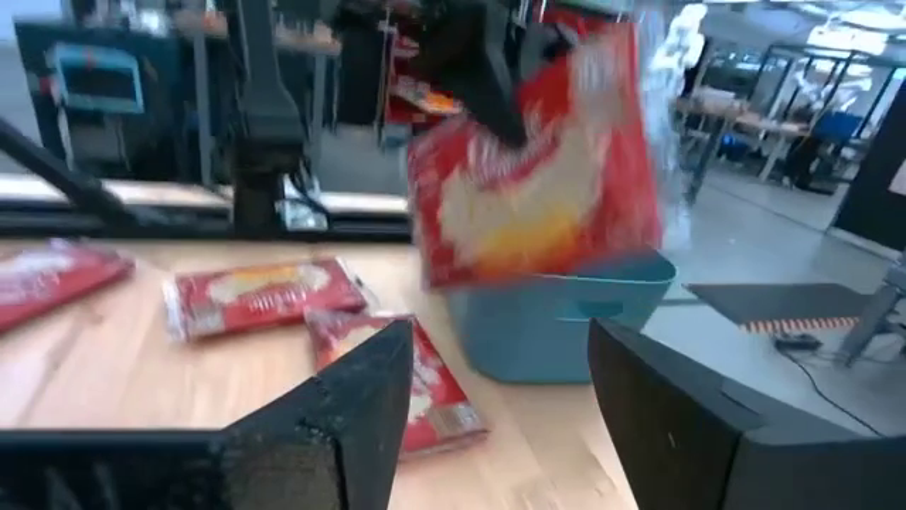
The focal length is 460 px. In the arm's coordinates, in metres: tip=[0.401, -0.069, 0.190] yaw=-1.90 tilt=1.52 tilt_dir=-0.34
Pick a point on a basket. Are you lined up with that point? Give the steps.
Basket: pixel (568, 333)
Where the gripper would land, going straight down: below the image
Offset right in the image: about 0.100 m
Offset up in the image: about 0.218 m
Image right, in the arm's axes = (cos(yaw), sin(yaw)) = (cos(-1.90), sin(-1.90)) = (-0.323, -0.946)
Image up, in the arm's axes = (-sin(yaw), cos(yaw)) = (0.946, -0.323)
Move = offset right * image right + offset up * image up = 0.100 * (-0.323, -0.946) + 0.218 * (0.946, -0.323) = (0.174, -0.165) m
Goal = tip + move = (0.401, -0.069) + (0.174, -0.165) = (0.575, -0.234) m
Length of the move = sqrt(0.174^2 + (-0.165)^2) = 0.240 m
Lined up (within 0.02 m)? 0.240 >= 0.02, so no
